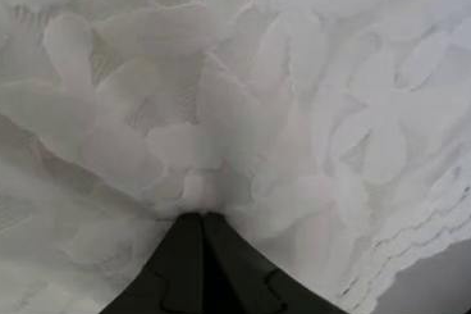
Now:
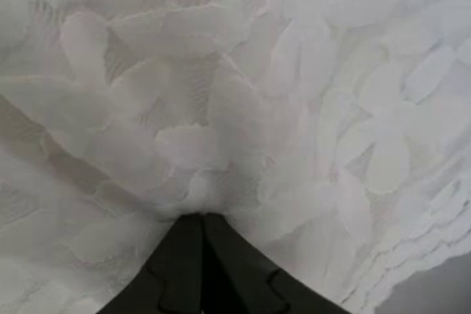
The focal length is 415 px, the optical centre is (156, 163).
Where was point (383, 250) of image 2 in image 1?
[388, 236]
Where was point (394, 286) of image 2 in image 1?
[397, 274]
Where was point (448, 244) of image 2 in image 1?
[454, 227]
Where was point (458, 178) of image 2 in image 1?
[463, 161]
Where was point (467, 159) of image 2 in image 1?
out of view
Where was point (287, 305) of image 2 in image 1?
on the gripper
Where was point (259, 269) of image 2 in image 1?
on the gripper
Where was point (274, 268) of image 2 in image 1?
on the gripper
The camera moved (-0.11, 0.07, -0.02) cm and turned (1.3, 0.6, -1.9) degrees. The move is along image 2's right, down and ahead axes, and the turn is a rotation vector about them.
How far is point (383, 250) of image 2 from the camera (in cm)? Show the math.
Match in image 1: (388, 236)
Lens distortion: small
Corrected for the turn = (388, 236) rotated by (-1.3, -0.6, 1.9) degrees = (381, 253)
Parallax in y = 253 - 250 = 3 px, too small to triangulate
Estimated depth ≈ 13.8 cm
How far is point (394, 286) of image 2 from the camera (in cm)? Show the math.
Match in image 1: (397, 274)
Lens distortion: small
Corrected for the turn = (397, 274) rotated by (-1.3, -0.6, 1.9) degrees = (389, 291)
Parallax in x = 389 - 394 = -5 px, too small to triangulate
Estimated depth ≈ 14.6 cm
